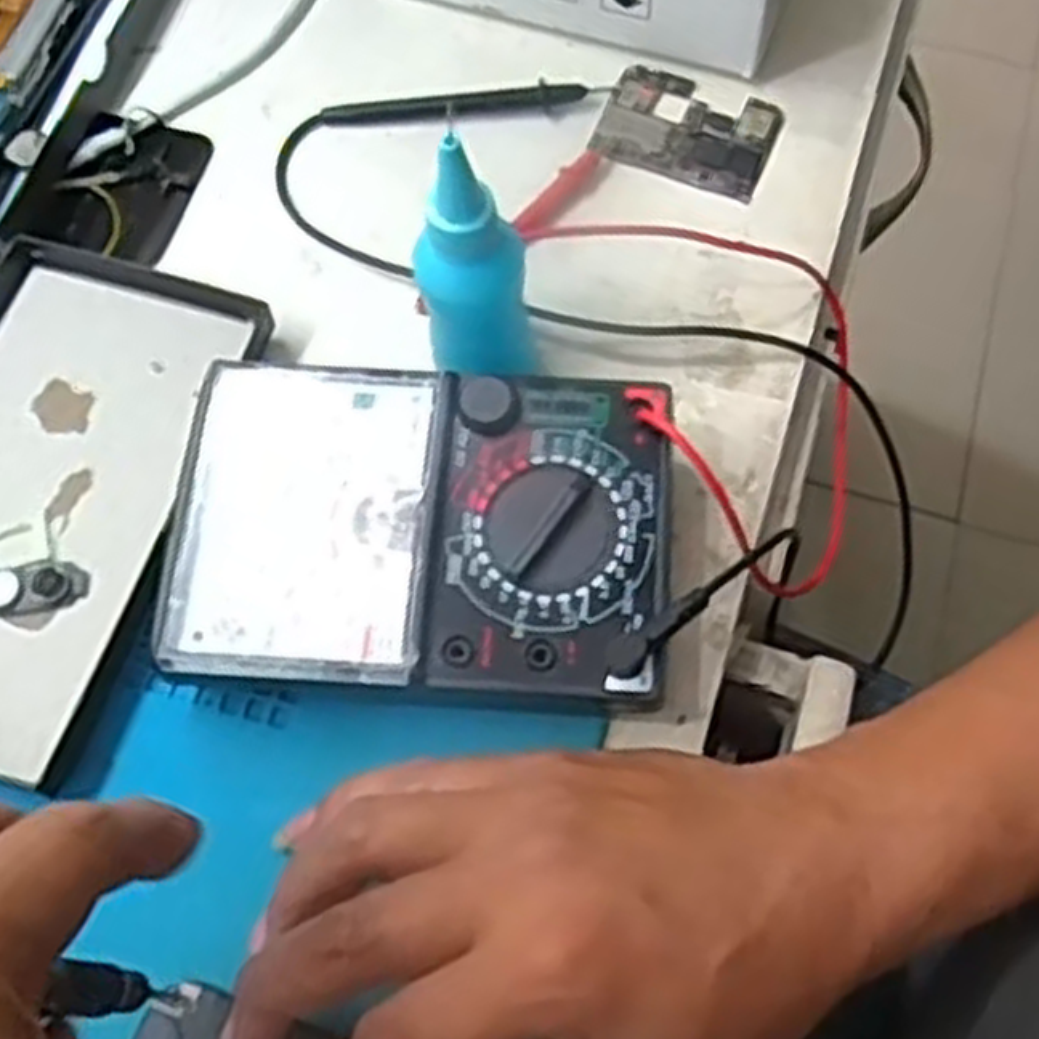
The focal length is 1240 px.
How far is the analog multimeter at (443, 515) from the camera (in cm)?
38.6
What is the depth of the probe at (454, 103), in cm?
49.3
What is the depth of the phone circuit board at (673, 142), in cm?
49.6
